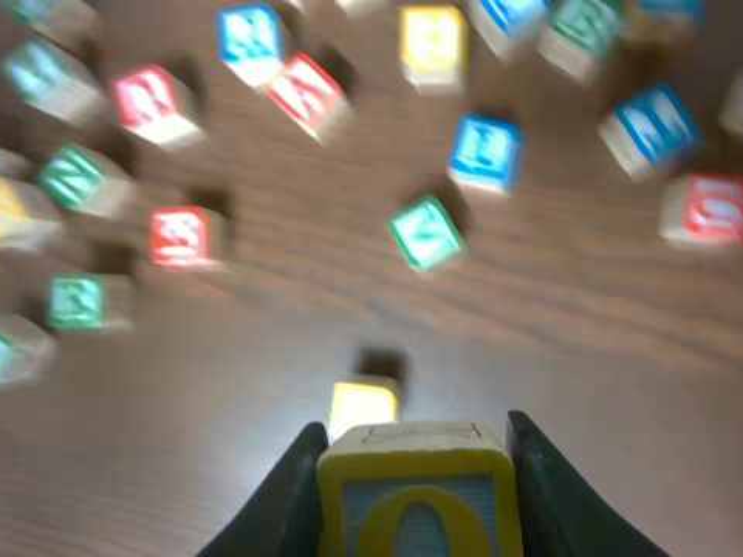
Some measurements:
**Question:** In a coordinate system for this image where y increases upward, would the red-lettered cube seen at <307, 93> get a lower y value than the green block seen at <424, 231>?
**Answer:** no

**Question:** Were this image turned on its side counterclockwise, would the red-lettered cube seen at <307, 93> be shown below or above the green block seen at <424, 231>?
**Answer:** below

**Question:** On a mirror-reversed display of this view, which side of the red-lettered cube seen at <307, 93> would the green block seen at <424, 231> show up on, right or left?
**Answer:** left

